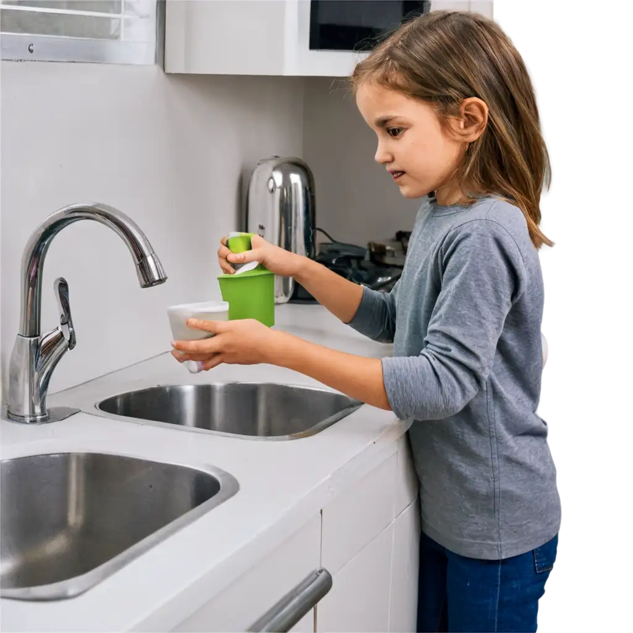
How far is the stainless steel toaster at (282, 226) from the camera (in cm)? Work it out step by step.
Opposite edges: (279, 156), (279, 304)
Actual size ~ 30.9 cm
Apparent size = 304 - 156 = 148 px
Focal length ~ 920 px
Depth = focal length * actual size / apparent size = 920 * 30.9 / 148 = 192.1 cm
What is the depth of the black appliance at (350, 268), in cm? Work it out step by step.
Opposite edges: (290, 300), (409, 231)
Actual size ~ 30.4 cm
Apparent size = sqrt((409 - 290)**2 + (300 - 231)**2) = 138 px
Depth = focal length * actual size / apparent size = 920 * 30.4 / 138 = 202.7 cm
